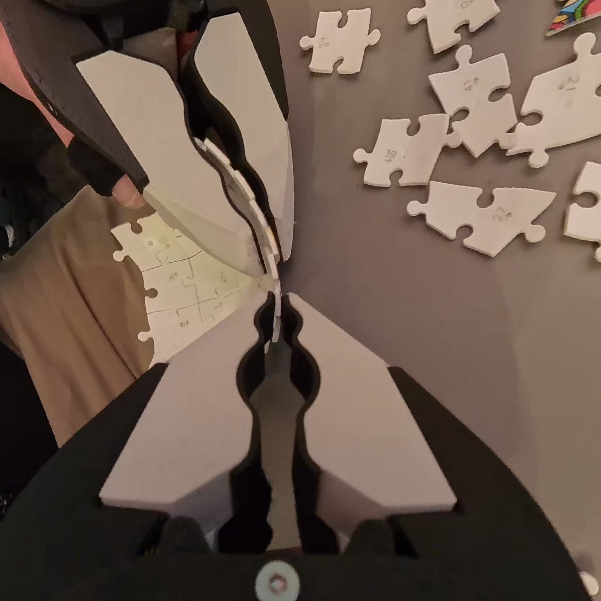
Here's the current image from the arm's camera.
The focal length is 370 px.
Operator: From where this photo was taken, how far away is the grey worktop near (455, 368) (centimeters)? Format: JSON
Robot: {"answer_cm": 13.9}
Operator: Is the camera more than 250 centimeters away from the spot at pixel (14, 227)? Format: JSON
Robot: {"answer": false}
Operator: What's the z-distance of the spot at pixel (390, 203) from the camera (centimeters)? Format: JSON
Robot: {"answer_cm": 16.1}
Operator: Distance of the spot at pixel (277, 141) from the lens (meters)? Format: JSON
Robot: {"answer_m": 0.154}
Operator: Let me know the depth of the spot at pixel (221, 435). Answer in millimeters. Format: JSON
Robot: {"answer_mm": 73}
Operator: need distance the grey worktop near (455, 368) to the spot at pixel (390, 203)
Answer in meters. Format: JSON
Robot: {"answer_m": 0.072}
